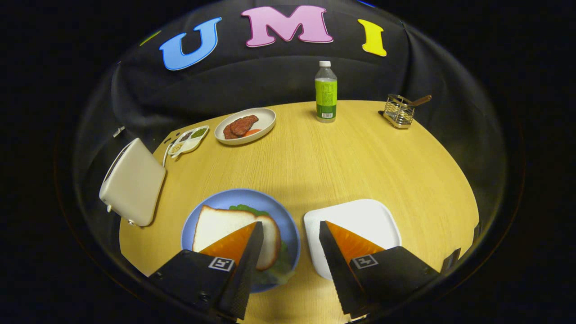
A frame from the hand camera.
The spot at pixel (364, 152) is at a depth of 0.319 m.
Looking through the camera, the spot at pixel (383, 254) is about 0.069 m away.
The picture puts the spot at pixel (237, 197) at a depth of 0.249 m.
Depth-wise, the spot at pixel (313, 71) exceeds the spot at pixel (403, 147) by 0.172 m.
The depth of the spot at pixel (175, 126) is 0.589 m.
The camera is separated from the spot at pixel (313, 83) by 0.533 m.
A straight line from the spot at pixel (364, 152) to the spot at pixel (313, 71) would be 0.461 m long.
